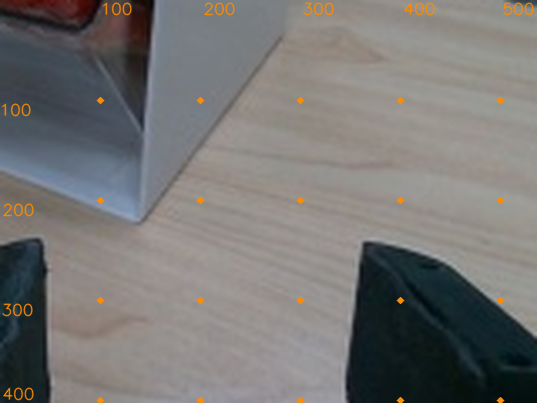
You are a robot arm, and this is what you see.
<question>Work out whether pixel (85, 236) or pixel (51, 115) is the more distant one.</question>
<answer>pixel (51, 115)</answer>
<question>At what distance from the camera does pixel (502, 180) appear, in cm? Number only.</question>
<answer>26.5</answer>
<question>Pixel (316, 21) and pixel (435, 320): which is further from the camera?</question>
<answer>pixel (316, 21)</answer>
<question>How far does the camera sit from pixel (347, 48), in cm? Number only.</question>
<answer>31.6</answer>
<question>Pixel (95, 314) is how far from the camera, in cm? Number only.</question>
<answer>20.8</answer>
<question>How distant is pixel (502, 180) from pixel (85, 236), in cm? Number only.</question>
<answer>14.1</answer>
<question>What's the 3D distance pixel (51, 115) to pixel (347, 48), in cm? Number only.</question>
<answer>12.5</answer>
